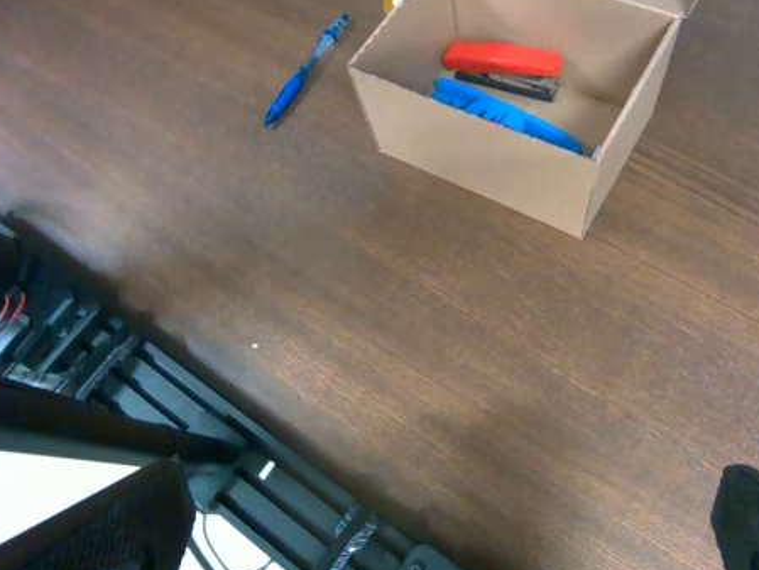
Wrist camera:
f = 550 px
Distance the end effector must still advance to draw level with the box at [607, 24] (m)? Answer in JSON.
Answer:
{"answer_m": 0.381}
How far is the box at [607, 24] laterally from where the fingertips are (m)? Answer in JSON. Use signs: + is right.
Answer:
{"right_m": 0.111}
